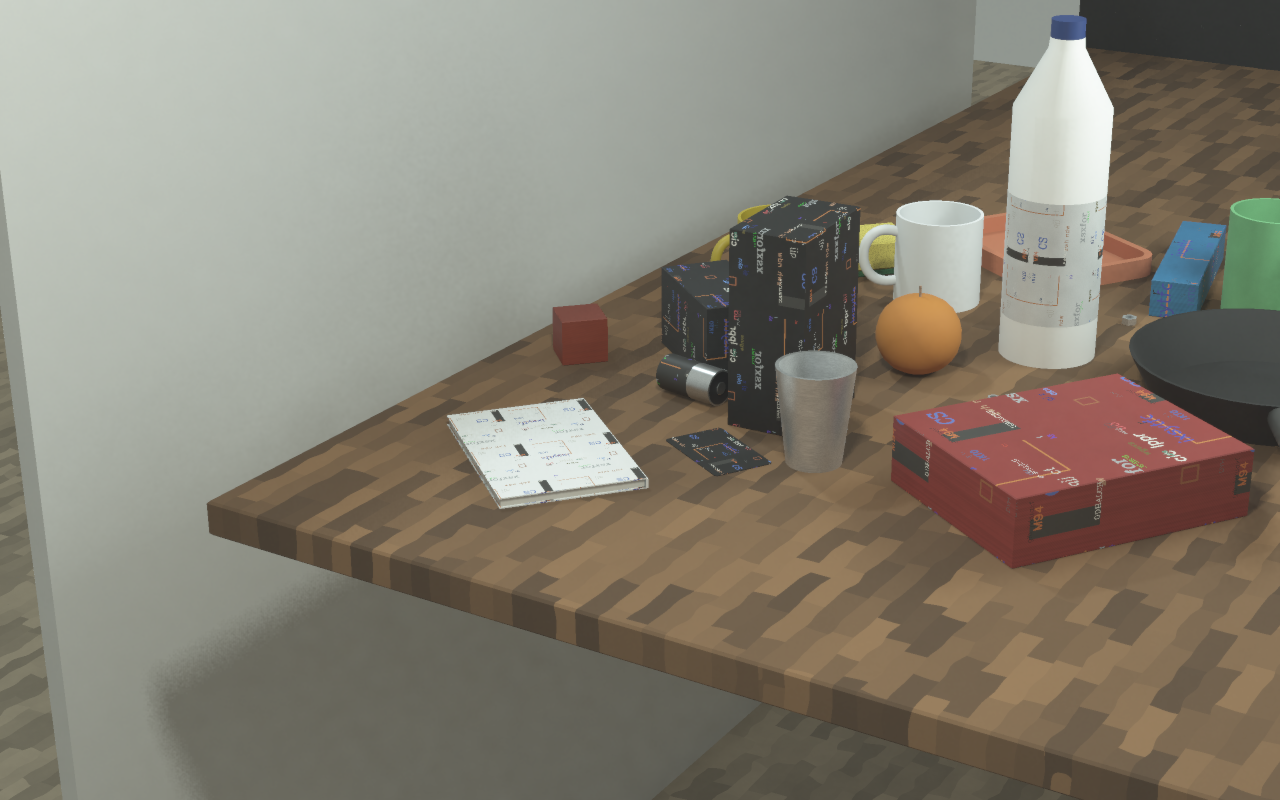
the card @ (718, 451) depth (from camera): 5.9 ft
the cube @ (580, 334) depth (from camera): 6.4 ft
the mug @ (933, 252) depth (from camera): 6.8 ft
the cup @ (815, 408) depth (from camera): 5.6 ft
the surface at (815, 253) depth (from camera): 5.8 ft
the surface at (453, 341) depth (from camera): 7.4 ft
